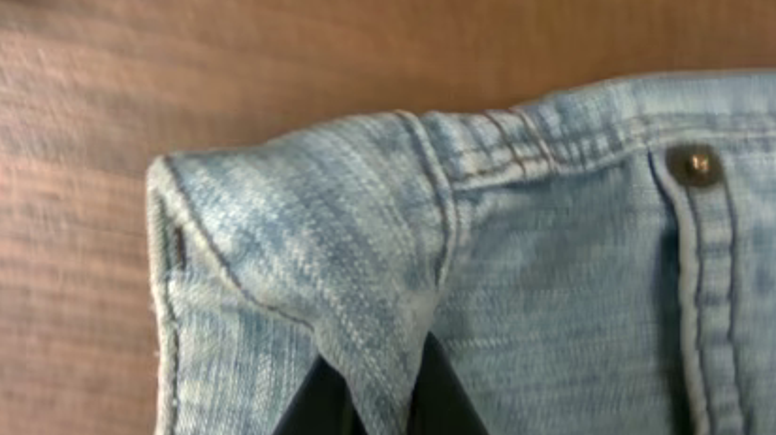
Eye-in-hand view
Prompt: How far should the end effector advance along its axis to be level with the denim?
Response: Close to 1.9 cm.

Prompt: am I lined up on the denim to within 3 cm
Response: No.

